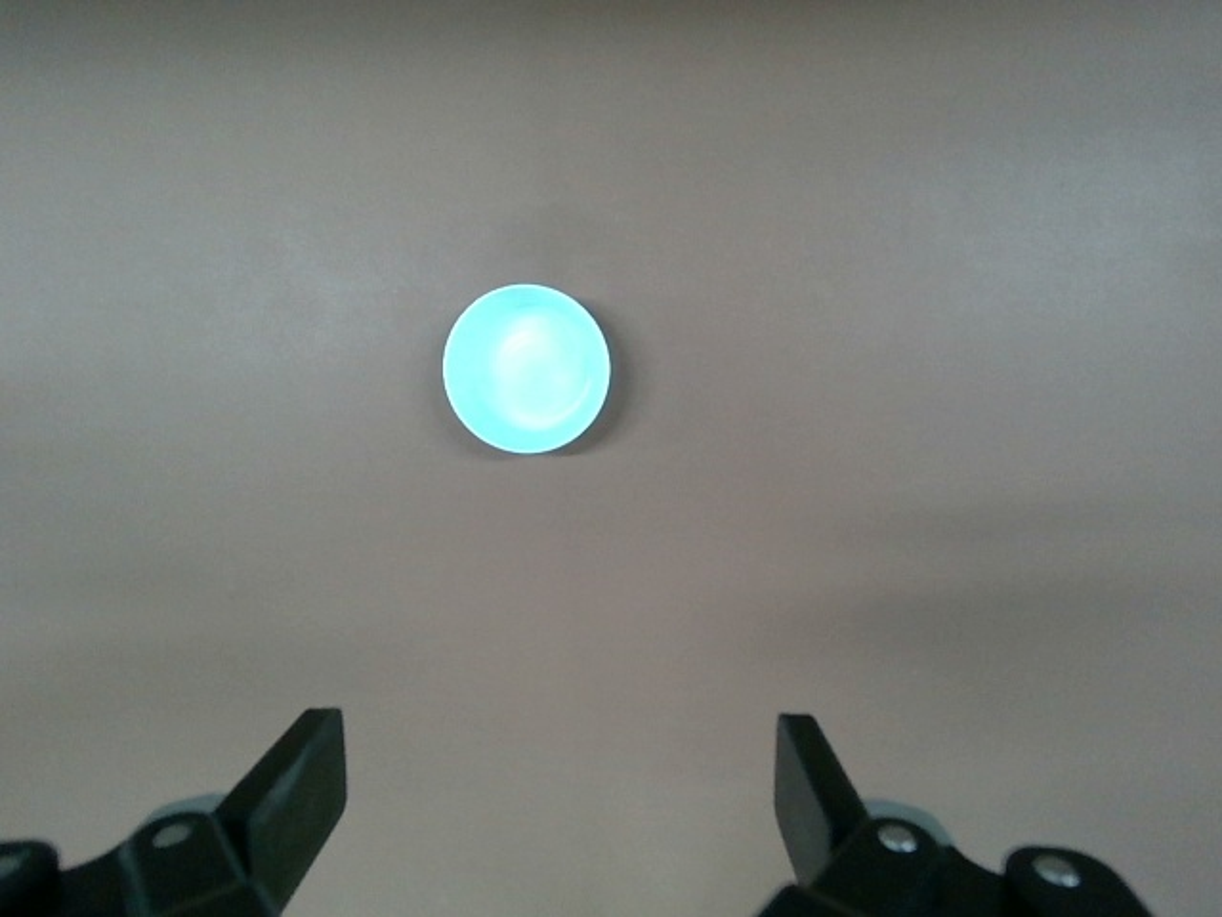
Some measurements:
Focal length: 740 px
How wide should I open the fingers to get around the blue bowl? No need to be exact. -> 12 cm
Looking at this photo, what's the depth of the blue bowl? No need to be exact. -> Its depth is about 57 cm.
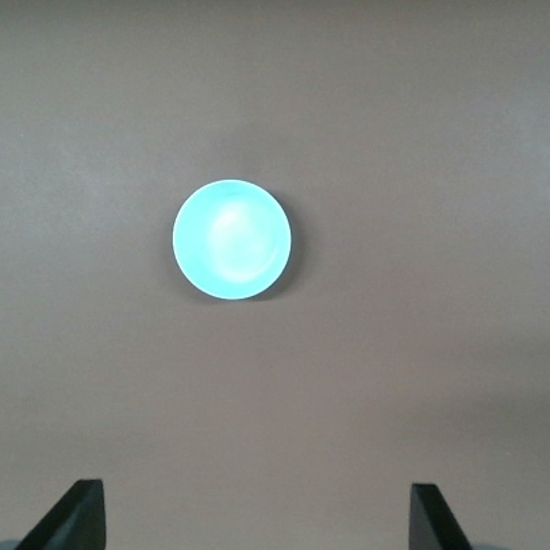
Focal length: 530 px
Looking at this photo, what's the depth of the blue bowl? No need to be exact. -> Its depth is about 56 cm.
